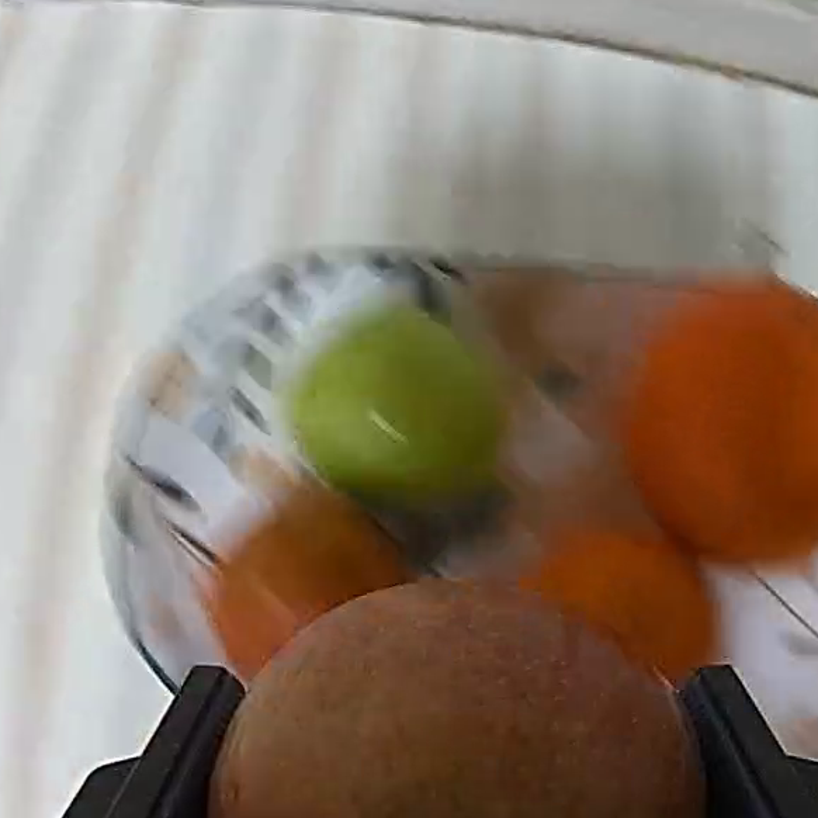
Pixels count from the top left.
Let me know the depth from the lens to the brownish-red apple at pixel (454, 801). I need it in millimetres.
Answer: 72
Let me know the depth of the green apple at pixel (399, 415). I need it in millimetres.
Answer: 220
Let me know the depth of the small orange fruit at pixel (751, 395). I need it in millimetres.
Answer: 210
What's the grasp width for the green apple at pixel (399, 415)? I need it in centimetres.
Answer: 5.8
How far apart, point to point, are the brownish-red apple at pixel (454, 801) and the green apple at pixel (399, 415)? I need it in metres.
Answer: 0.155
